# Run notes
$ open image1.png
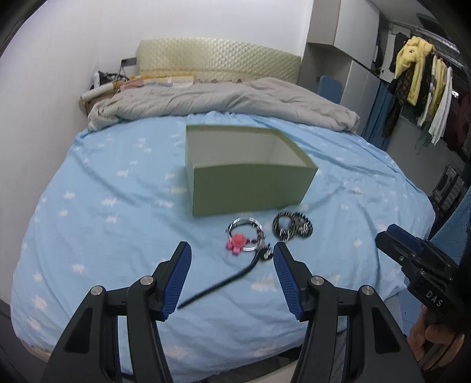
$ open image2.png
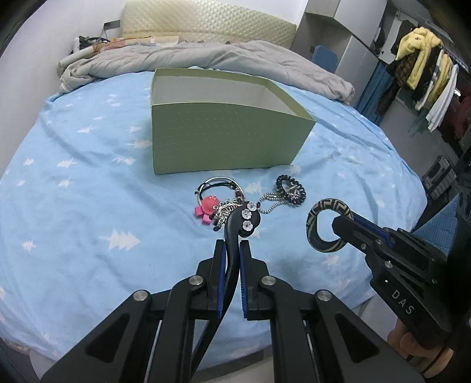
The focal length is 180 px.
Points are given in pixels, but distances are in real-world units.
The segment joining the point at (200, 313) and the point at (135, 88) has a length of 590 millimetres.
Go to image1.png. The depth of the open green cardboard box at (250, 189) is 319 millimetres.
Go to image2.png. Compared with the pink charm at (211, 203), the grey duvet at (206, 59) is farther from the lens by 366 millimetres.
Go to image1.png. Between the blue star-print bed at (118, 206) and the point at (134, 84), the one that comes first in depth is the blue star-print bed at (118, 206).
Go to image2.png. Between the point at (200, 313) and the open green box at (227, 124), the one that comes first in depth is the point at (200, 313).
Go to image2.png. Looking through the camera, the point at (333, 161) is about 384 millimetres away.
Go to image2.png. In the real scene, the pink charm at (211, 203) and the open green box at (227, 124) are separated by 102 millimetres, point to point.
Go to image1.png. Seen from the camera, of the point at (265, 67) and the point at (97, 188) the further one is the point at (265, 67).
